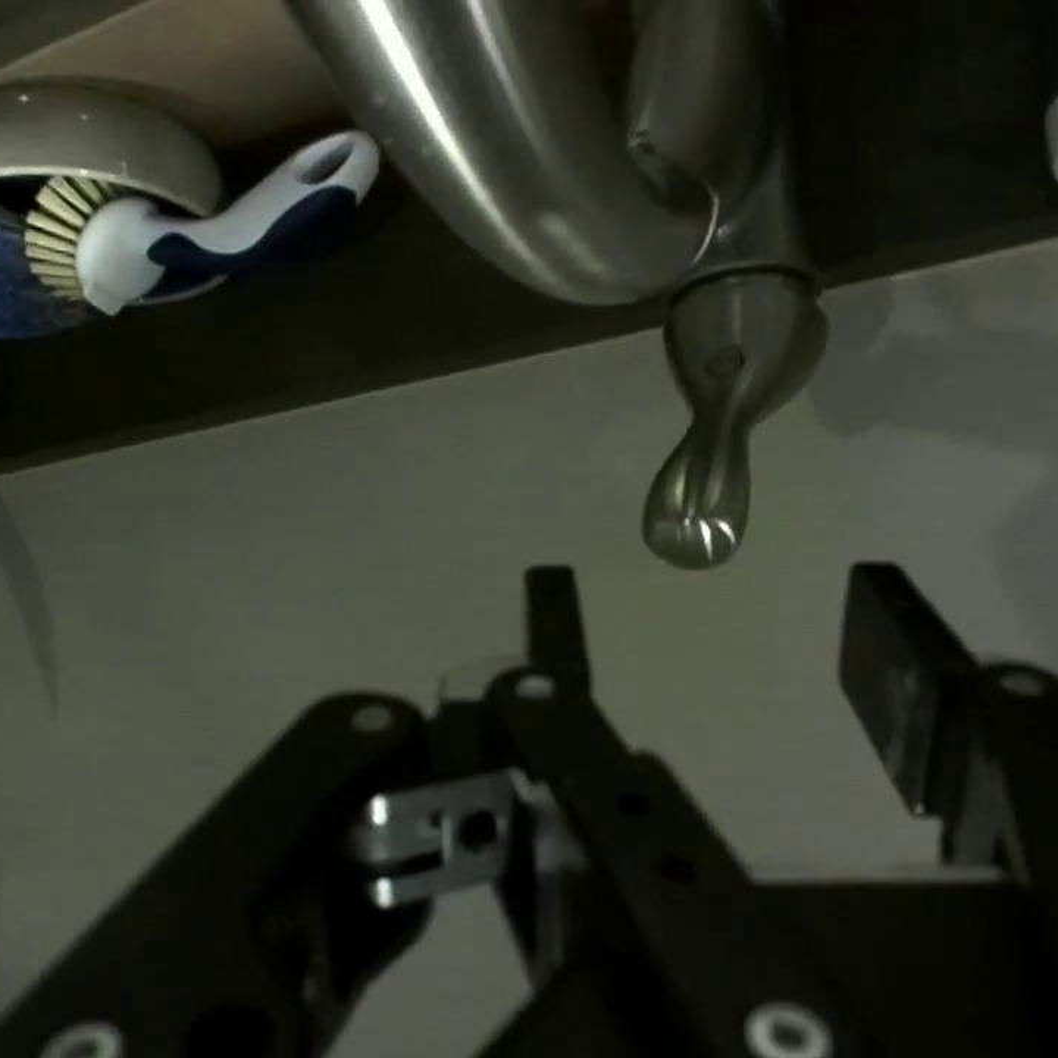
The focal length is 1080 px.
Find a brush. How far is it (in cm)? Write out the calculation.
Pixel: (118, 254)
Endpoints: (25, 255), (358, 202)
Span in pixels = sqrt((358 - 25)**2 + (255 - 202)**2) = 337 px
Physical span ~ 14.5 cm
Depth = focal length * physical span / span in pixels = 1080 * 14.5 / 337 = 46.5 cm
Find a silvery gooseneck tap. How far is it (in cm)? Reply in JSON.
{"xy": [620, 210], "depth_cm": 19.3}
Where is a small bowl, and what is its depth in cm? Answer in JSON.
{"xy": [33, 130], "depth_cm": 42.5}
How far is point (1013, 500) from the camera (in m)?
0.395
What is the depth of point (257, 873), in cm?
9.4
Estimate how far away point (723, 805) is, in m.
0.423
